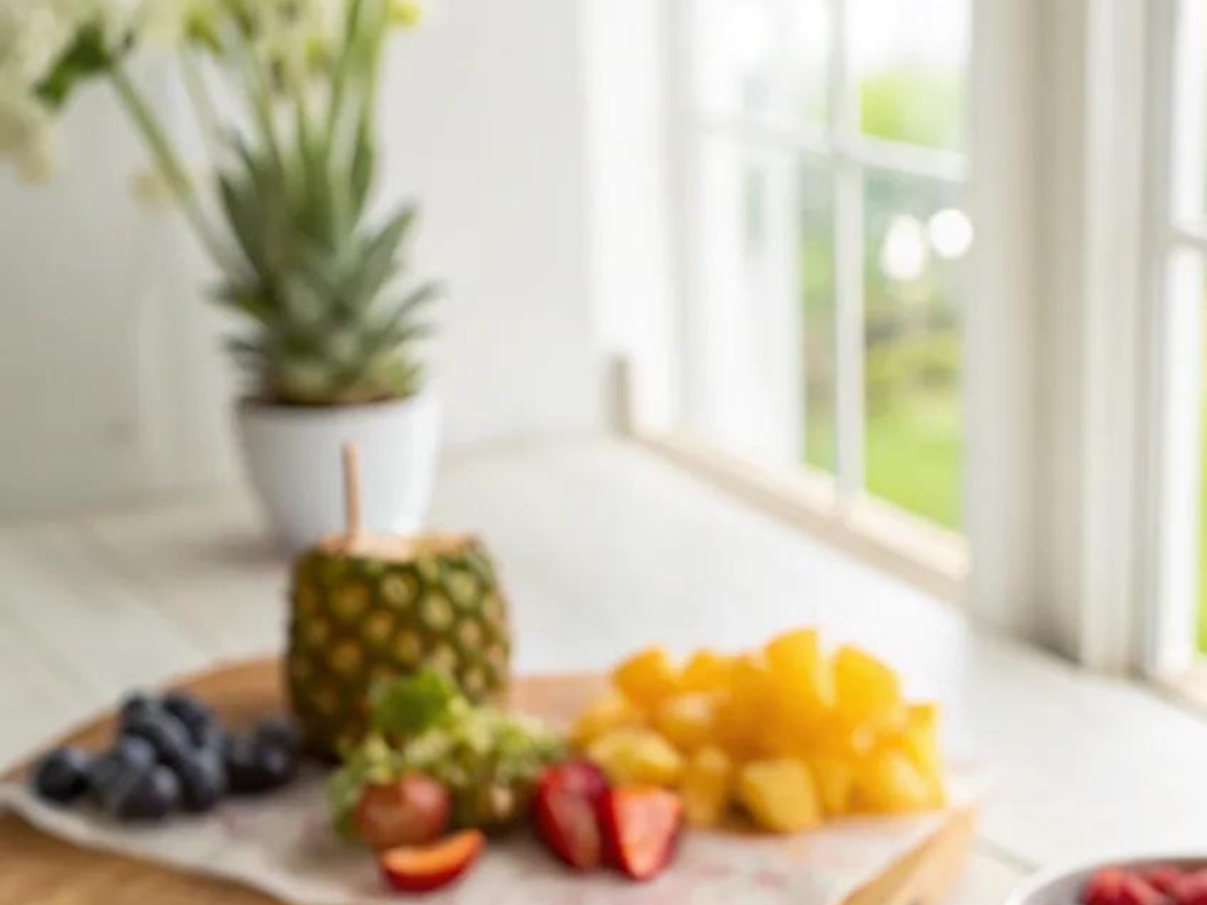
I want to know how far the point at <854, 776> is from the camera.

About 1.39 m

Compute the norm of the vector from the point at <459, 651> to the pineapple chunk pile located at <770, 733>.

About 0.14 m

Tell me how far into the scene the pineapple chunk pile sits, measured from the camera.

About 1.38 m

Estimate depth: the point at <459, 651>.

About 1.45 m

Could you estimate how far the point at <1132, 609> is from the camera?

About 1.66 m

Estimate the distance from the camera to the point at <147, 868>.

About 1.37 m

I'd like to know the distance between the point at <854, 776> and the point at <1132, 609>.

About 0.32 m

